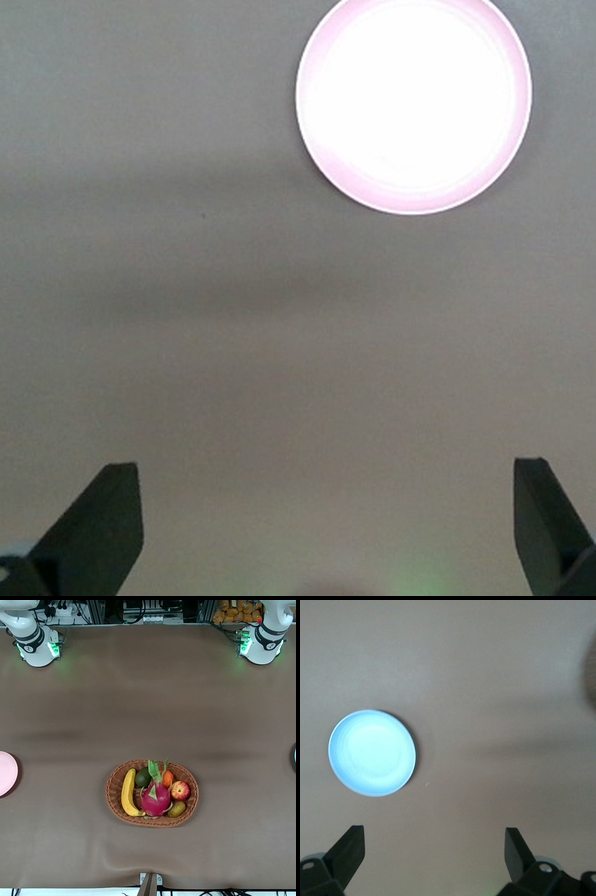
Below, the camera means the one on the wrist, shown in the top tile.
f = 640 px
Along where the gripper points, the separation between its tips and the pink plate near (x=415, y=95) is 39.5 cm.
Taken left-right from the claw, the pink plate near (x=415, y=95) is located 5.4 cm to the right.
